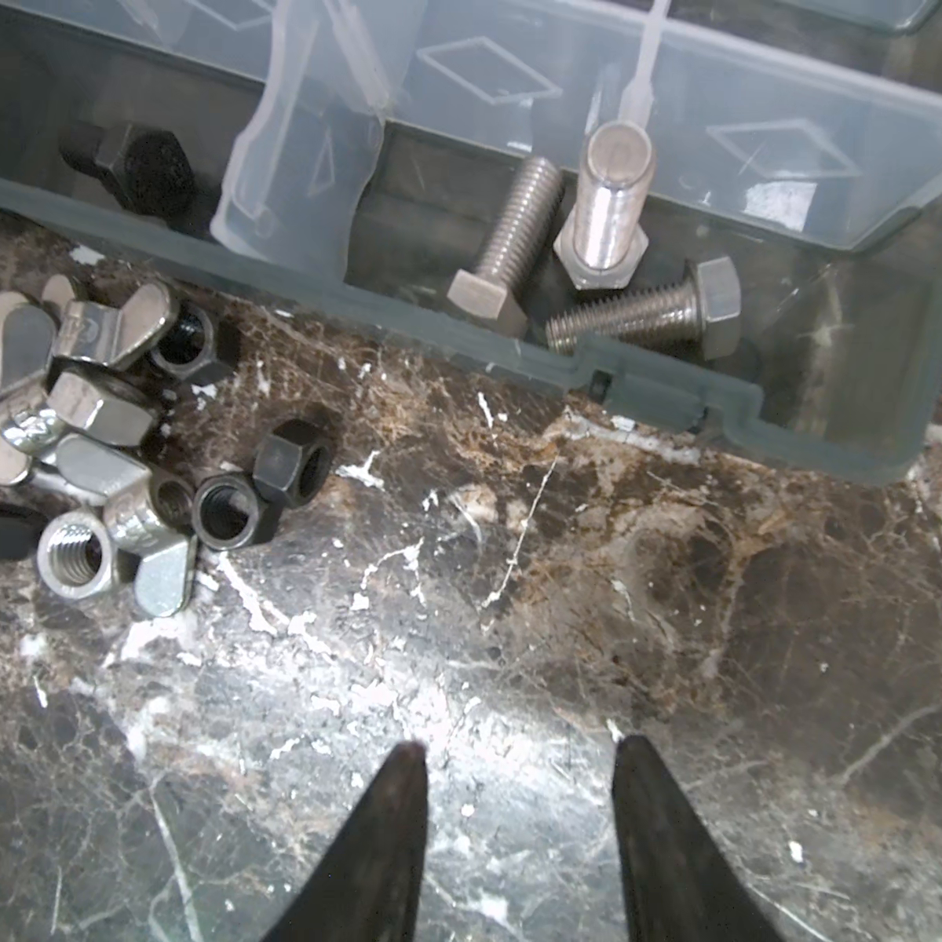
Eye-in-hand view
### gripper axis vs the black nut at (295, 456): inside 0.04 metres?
No

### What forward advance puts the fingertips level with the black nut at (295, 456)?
Around 0.069 metres

